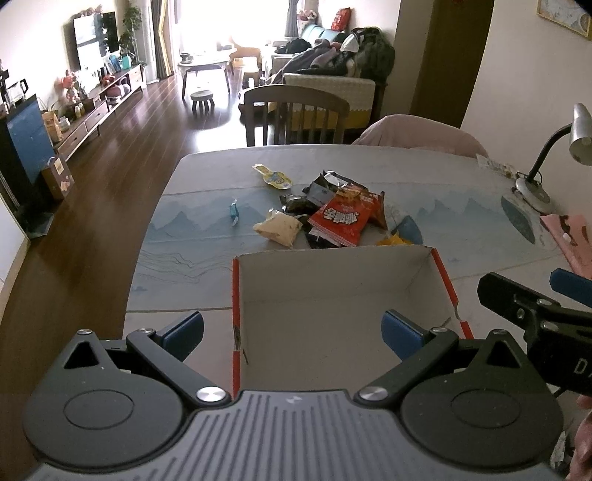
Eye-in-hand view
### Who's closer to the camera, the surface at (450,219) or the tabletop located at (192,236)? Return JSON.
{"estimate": "tabletop located at (192,236)"}

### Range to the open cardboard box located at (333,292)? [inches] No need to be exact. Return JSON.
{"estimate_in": 16}

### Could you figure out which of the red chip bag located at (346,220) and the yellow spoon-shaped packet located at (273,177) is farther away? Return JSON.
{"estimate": "yellow spoon-shaped packet"}

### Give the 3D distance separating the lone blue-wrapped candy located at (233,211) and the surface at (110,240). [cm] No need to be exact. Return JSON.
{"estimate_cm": 136}

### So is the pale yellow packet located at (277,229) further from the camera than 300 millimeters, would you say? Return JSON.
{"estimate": true}

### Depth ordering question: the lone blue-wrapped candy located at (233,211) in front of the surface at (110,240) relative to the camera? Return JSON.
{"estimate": true}

